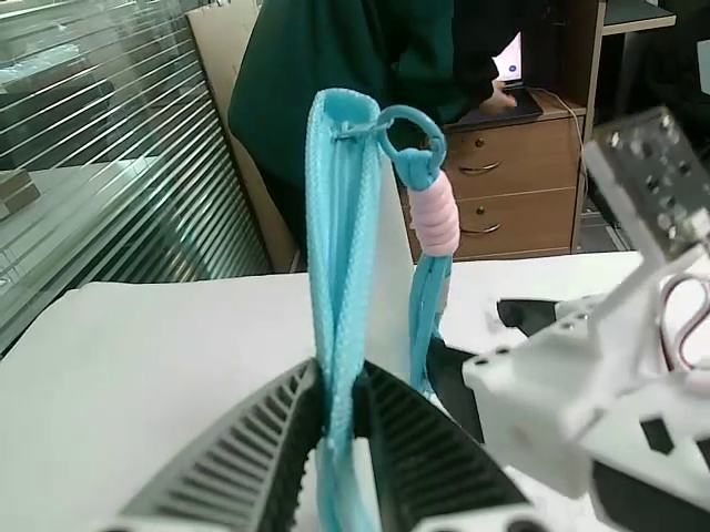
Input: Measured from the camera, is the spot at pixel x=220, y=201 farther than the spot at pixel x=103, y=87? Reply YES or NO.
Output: YES
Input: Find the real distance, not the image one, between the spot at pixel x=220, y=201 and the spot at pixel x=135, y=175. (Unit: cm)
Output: 25.9 cm
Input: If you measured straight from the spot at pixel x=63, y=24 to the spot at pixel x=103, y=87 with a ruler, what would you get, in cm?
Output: 10.4 cm
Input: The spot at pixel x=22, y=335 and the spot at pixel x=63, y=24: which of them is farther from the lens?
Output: the spot at pixel x=63, y=24
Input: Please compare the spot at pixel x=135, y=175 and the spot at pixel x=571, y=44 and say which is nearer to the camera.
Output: the spot at pixel x=135, y=175
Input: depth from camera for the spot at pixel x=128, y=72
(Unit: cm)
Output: 87.1 cm
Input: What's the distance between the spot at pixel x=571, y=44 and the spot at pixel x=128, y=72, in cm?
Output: 99.9 cm
